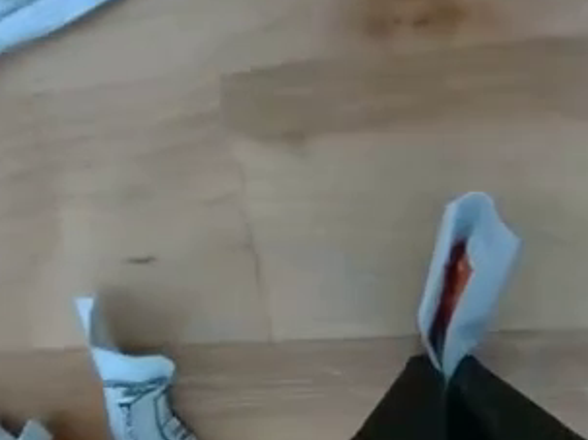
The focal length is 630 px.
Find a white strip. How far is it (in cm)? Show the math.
Pixel: (447, 344)
Edges: (428, 275), (498, 298)
Size in the image = sqrt((498 - 428)^2 + (298 - 275)^2) = 74 px
True size: about 1.2 cm
Depth = focal length * true size / size in the image = 630 * 1.2 / 74 = 10.2 cm
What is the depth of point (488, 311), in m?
0.10
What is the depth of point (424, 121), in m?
0.10
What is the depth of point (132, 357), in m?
0.12
